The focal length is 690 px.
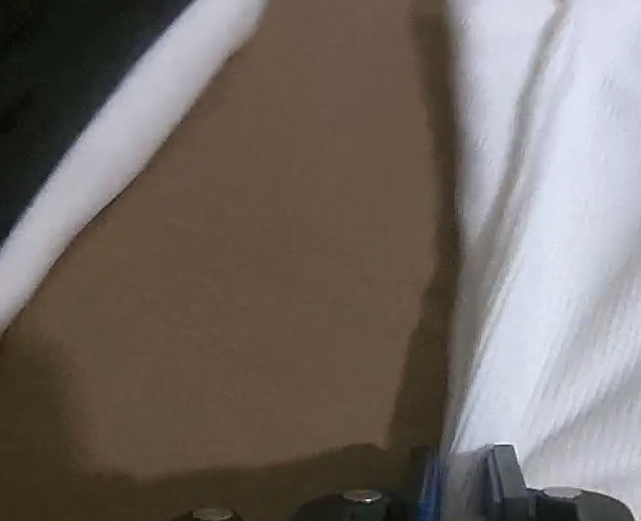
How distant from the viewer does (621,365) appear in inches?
6.19

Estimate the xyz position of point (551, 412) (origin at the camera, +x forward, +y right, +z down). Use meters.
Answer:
(0.152, 0.054, 0.035)

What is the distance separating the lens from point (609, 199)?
0.189 meters

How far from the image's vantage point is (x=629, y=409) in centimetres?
14.9

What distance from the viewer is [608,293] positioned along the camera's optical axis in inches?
6.65

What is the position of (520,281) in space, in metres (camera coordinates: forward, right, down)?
(0.167, 0.050, 0.005)

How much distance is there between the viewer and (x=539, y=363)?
0.158 metres

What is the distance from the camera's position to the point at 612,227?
0.600ft

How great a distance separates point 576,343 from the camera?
0.162 m

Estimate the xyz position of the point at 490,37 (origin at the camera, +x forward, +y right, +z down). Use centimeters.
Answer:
(23.0, 5.7, -8.1)

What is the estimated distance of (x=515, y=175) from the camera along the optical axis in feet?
0.631

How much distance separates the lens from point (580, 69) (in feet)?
0.727
